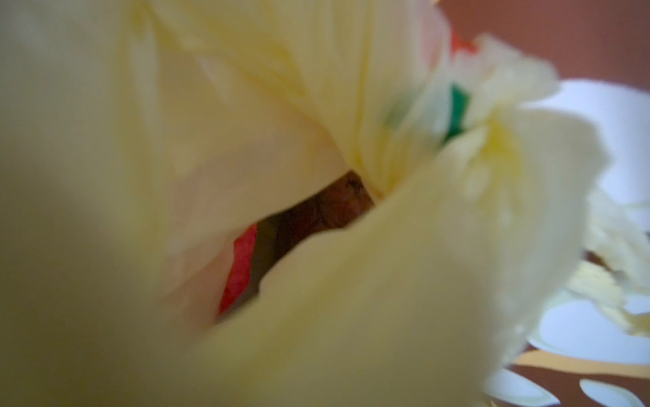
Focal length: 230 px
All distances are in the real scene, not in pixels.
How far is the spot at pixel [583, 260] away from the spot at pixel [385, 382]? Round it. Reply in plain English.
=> ~0.14 metres
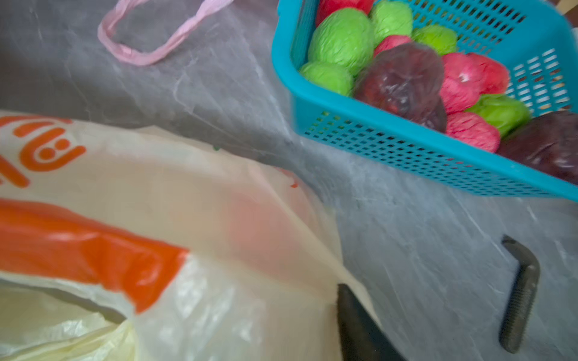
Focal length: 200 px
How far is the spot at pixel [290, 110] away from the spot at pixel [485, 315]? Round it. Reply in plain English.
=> ~0.32 metres
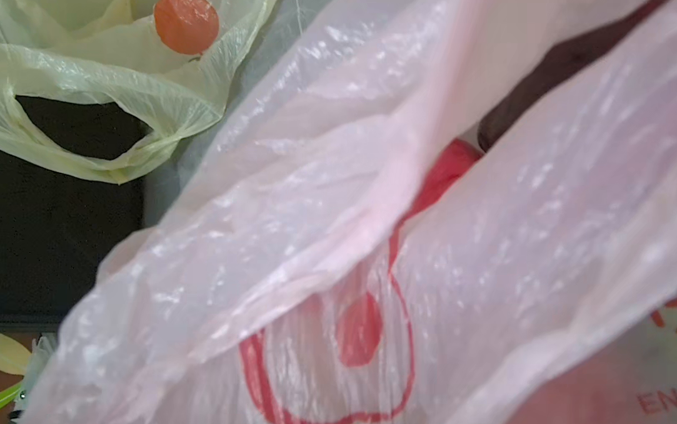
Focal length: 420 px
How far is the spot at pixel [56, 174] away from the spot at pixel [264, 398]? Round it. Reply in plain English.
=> ~0.42 metres
